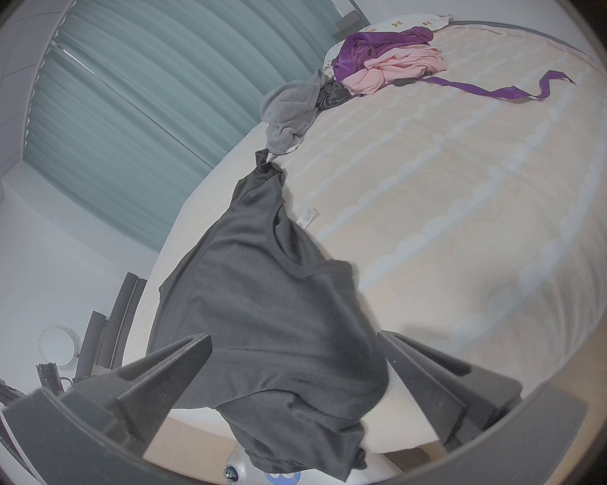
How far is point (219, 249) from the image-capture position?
350mm

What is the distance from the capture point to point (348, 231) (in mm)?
190

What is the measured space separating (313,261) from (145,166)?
6.993 feet

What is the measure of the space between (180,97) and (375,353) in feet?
6.192

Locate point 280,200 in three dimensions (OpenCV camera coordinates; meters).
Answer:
(-0.035, -0.064, 0.275)

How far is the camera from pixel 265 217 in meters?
0.296

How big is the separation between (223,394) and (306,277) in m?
0.168

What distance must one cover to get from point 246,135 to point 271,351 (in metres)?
1.712

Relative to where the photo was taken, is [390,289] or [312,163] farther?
[312,163]

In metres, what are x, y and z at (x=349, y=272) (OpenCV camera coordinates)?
(0.041, 0.026, 0.156)

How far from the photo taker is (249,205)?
354mm

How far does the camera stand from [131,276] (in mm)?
1689

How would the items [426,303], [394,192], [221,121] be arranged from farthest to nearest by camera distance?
[221,121] → [394,192] → [426,303]

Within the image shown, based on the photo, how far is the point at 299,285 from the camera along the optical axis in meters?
0.181

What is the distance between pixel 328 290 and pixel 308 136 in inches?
14.82

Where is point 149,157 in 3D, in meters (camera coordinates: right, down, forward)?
(-1.489, -0.843, 1.315)

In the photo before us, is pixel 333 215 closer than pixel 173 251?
Yes

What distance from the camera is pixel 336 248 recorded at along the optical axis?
18.8cm

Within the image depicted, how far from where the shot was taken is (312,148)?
345 mm

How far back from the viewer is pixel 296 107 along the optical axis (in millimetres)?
400

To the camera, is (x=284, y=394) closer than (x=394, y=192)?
Yes

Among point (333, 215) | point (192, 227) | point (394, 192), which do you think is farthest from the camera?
point (192, 227)

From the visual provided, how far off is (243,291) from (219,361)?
0.319 feet
